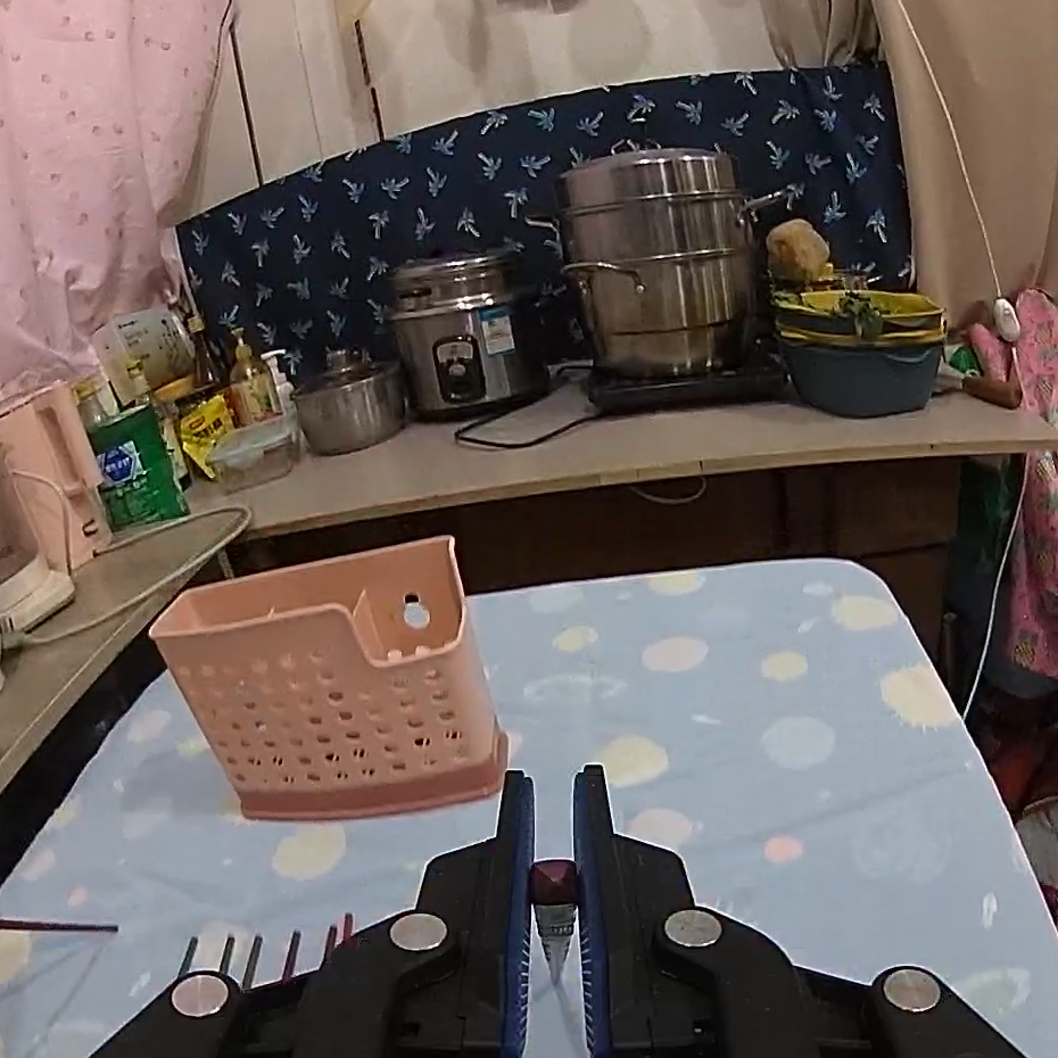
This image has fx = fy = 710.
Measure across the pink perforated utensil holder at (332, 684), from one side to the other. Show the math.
Real span ≈ 15.9 cm
Edge pixels: (302, 565), (356, 817)
Apparent span = √((356 - 302)² + (817 - 565)²) = 258 px
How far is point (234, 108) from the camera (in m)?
1.10
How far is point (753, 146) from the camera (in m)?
1.03
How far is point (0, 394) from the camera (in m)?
0.78
